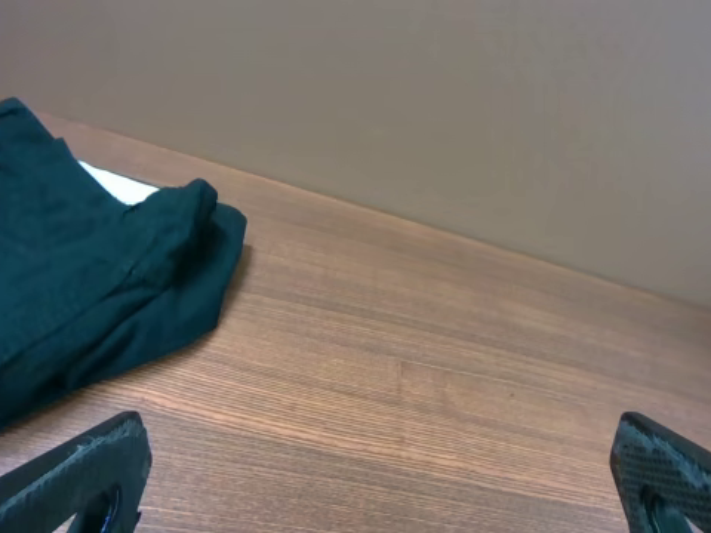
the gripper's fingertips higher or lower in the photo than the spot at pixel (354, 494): higher
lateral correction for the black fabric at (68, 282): left
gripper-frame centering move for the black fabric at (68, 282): left 199 millimeters / down 68 millimeters
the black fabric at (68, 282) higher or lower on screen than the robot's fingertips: higher
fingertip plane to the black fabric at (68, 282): 195 millimeters
